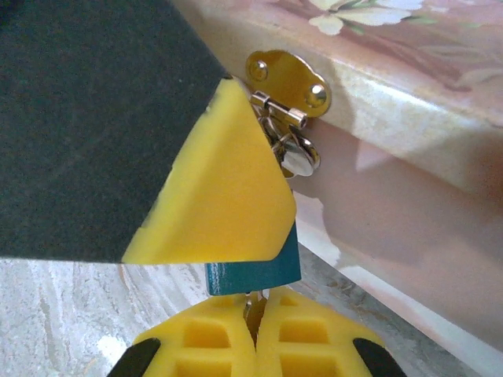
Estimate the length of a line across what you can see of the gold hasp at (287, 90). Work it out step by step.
True size ≈ 3.3 cm
Endpoints: (270, 50), (319, 162)
Size in the image = √((319 - 270)² + (162 - 50)²) = 122 px
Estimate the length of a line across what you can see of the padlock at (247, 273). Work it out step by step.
True size ≈ 2.7 cm
Endpoints: (208, 291), (298, 251)
Size in the image = √((298 - 208)² + (291 - 251)²) = 98 px
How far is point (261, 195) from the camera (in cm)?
6.4
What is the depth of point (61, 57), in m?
0.038
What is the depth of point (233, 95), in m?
0.052
